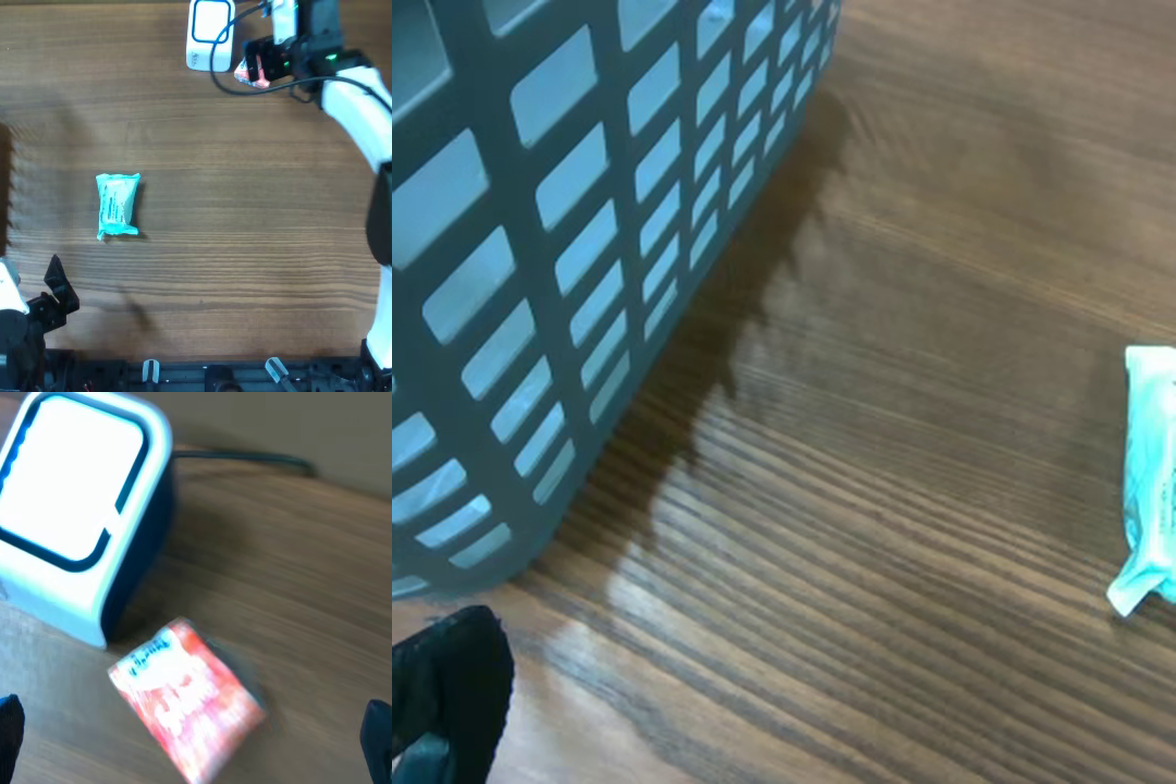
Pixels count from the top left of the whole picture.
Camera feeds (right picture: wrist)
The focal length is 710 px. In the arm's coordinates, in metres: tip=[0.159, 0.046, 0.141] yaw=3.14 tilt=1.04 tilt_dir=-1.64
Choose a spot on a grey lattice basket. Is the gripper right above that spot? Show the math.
Grey lattice basket: pixel (503, 240)
Going straight down, the gripper lands at: (812, 764)
Offset right in the picture ≈ -0.074 m
Offset up in the picture ≈ 0.079 m
Picture right, in the arm's axes = (cos(yaw), sin(yaw)) = (cos(3.14), sin(3.14)) = (-1.000, 0.002)
Picture up, in the arm's axes = (-sin(yaw), cos(yaw)) = (-0.002, -1.000)
Move = offset right * picture right + offset up * picture up = -0.074 * (-1.000, 0.002) + 0.079 * (-0.002, -1.000) = (0.074, -0.079) m
Goal = tip + move = (0.159, 0.046) + (0.074, -0.079) = (0.233, -0.033) m
Length of the move = sqrt(0.074^2 + (-0.079)^2) = 0.108 m
Lined up (within 0.02 m)? 0.108 >= 0.02, so no
